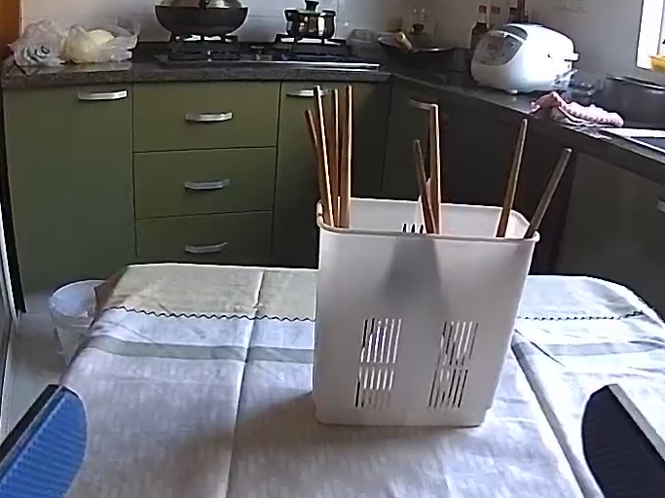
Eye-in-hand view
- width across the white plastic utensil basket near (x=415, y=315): 13.5 centimetres
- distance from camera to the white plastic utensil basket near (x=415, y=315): 38.9 centimetres
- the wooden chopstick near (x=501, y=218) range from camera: 42.0 centimetres
